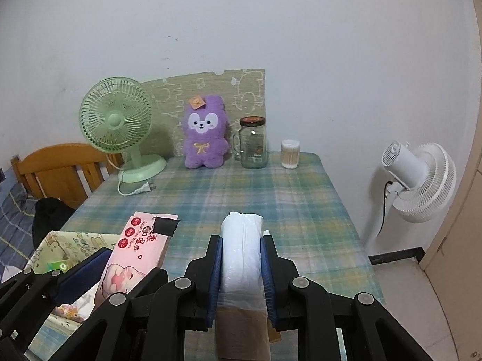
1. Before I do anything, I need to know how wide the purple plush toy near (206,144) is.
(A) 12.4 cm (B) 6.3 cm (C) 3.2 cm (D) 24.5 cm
(A) 12.4 cm
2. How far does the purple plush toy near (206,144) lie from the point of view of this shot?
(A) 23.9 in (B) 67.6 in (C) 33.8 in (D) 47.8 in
(A) 23.9 in
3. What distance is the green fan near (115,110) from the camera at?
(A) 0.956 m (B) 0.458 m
(B) 0.458 m
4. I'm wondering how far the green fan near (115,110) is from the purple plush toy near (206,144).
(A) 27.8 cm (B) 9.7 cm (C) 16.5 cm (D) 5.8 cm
(A) 27.8 cm
